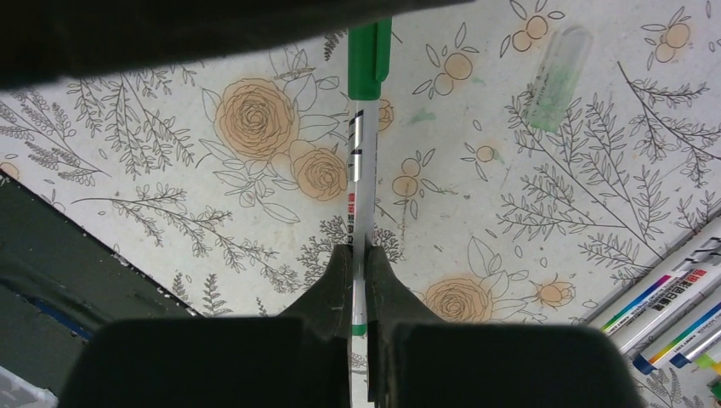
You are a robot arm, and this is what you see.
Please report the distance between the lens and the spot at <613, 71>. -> 16cm
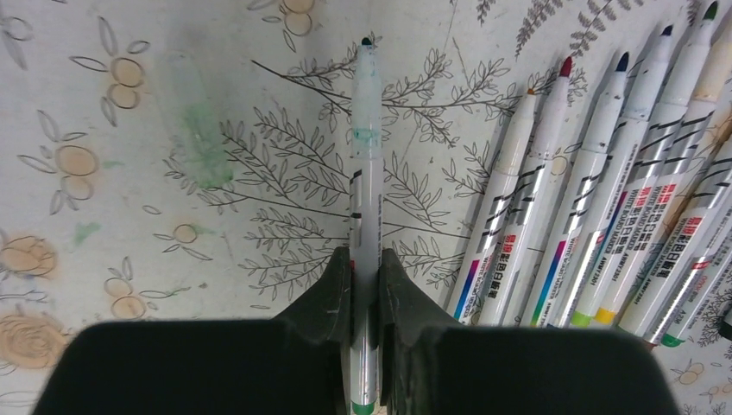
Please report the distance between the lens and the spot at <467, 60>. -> 13cm
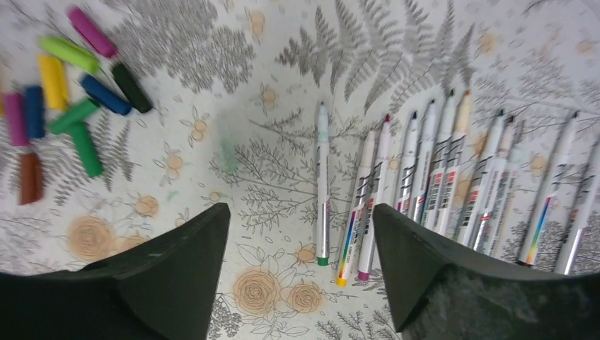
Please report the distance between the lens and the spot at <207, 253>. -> 12cm
